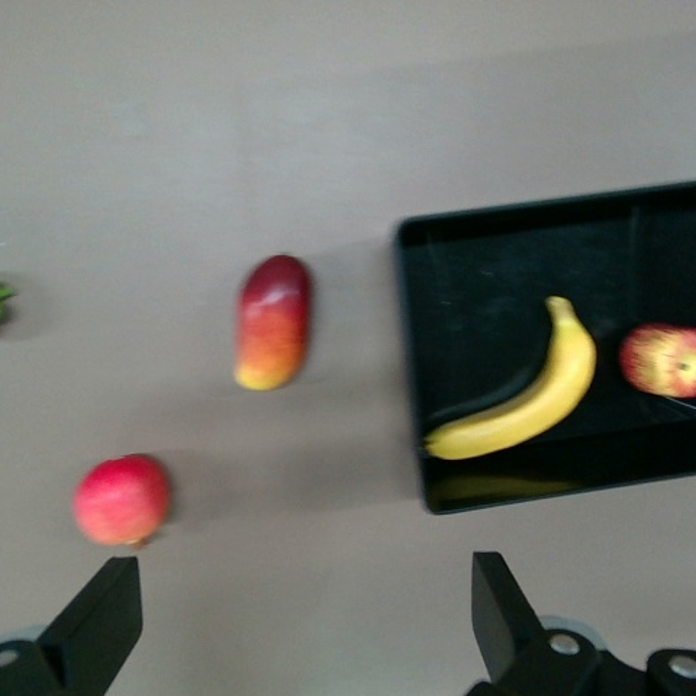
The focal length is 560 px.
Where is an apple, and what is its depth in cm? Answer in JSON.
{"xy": [667, 361], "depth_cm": 48.5}
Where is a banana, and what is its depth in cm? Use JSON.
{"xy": [496, 428], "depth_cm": 51.5}
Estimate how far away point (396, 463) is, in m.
0.560
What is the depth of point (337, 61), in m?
0.482
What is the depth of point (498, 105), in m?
0.498
